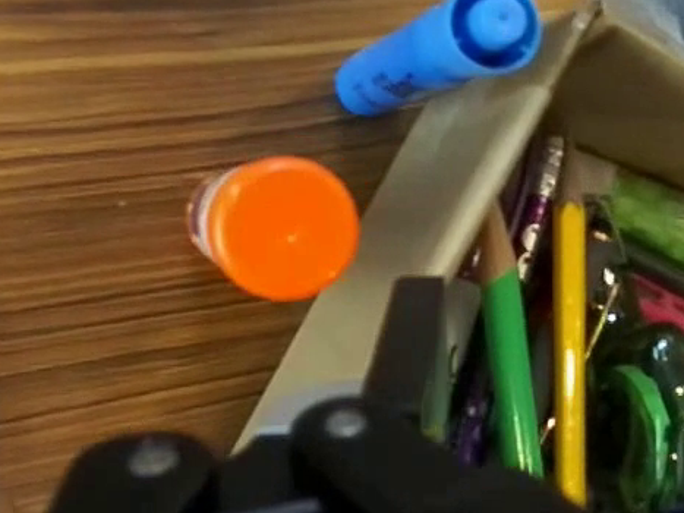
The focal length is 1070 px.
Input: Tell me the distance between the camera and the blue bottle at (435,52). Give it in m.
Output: approx. 0.207 metres
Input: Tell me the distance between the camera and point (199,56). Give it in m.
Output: approx. 0.298 metres
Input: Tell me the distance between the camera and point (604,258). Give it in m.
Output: approx. 0.265 metres
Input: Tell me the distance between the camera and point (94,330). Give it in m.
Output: approx. 0.299 metres
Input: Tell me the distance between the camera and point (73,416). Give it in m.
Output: approx. 0.300 metres
